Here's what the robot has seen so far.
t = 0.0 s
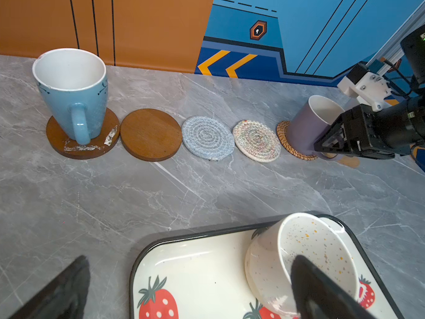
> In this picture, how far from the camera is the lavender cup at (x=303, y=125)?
around 42.7 centimeters
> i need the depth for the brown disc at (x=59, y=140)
around 29.3 centimeters
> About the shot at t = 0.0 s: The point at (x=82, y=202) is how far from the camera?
around 27.1 centimeters
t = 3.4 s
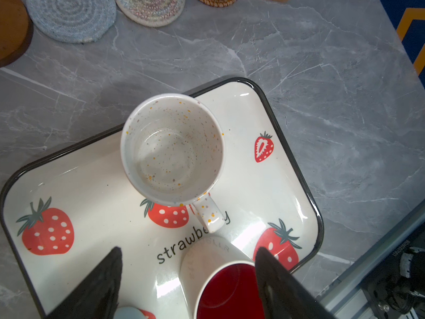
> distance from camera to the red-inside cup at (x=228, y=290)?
around 23.6 centimeters
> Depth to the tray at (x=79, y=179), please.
around 19.9 centimeters
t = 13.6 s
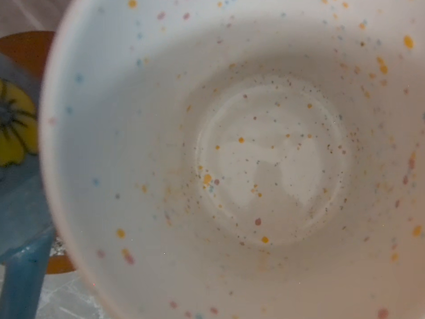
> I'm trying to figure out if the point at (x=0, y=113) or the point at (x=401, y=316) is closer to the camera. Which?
the point at (x=401, y=316)
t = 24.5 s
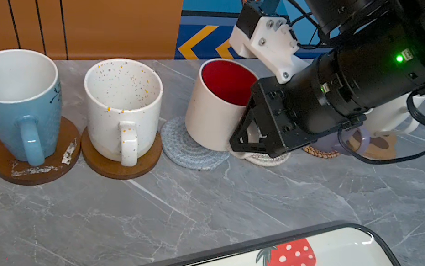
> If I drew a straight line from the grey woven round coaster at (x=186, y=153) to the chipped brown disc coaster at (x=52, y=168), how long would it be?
around 17.6 centimeters
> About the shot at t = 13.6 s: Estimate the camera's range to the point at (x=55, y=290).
around 17.8 centimeters
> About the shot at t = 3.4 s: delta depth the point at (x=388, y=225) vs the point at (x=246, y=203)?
around 8.7 centimeters
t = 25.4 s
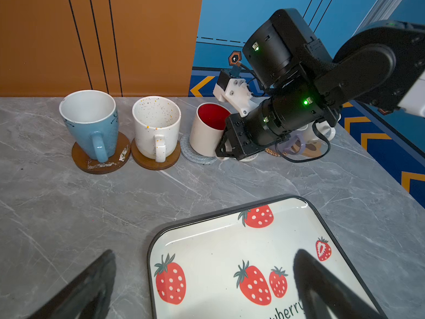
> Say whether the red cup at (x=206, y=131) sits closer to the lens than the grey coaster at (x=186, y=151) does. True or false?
true
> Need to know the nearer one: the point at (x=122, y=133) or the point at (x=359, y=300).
the point at (x=359, y=300)
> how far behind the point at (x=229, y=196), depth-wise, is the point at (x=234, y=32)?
around 11.8 centimeters
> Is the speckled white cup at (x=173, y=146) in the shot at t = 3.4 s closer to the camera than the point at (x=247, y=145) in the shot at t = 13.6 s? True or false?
false
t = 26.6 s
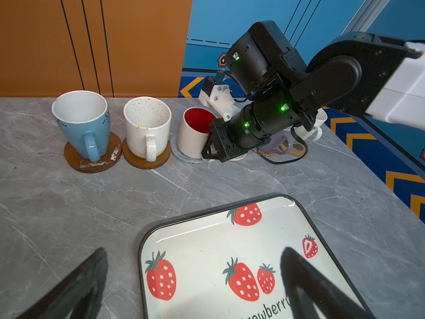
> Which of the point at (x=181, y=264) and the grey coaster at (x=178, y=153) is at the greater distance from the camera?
the grey coaster at (x=178, y=153)
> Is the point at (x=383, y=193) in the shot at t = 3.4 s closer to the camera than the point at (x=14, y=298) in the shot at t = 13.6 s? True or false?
false
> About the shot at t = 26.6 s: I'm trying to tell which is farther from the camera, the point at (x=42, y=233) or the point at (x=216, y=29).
the point at (x=216, y=29)
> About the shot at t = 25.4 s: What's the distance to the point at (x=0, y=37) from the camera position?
around 35.1 centimeters
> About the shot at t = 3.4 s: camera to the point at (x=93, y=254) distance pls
around 19.7 centimeters
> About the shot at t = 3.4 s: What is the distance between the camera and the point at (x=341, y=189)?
around 33.1 centimeters
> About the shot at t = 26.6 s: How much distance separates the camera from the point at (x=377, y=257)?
around 42.9 centimeters
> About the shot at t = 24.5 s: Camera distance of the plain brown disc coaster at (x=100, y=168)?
around 38.4 centimeters
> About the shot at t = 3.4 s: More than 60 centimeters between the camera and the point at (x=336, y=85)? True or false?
false
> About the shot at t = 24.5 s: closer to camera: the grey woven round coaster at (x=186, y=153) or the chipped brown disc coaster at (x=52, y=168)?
the chipped brown disc coaster
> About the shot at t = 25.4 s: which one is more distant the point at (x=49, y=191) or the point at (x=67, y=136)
the point at (x=67, y=136)
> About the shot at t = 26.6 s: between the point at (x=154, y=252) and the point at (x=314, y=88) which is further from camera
the point at (x=154, y=252)
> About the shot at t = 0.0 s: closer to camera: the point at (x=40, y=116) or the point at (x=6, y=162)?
the point at (x=6, y=162)
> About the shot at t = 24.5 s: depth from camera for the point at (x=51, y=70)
around 33.3 centimeters
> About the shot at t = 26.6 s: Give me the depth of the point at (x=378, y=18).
around 62.7 centimeters
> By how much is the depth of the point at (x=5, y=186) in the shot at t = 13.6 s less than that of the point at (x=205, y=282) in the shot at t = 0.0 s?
18.0 centimeters
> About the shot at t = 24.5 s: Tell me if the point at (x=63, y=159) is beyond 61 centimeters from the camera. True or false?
false
